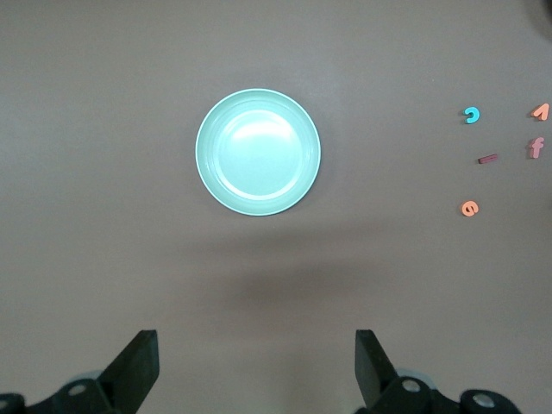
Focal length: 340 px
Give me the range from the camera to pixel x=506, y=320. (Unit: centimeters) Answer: Around 58.2 cm.
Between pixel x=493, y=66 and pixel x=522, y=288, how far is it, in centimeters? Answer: I'd say 37.4 cm.
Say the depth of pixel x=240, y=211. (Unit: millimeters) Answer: The camera is 539 mm from pixel x=240, y=211.
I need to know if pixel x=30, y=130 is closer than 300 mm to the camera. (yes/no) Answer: no
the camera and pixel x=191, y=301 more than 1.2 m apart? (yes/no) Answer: no
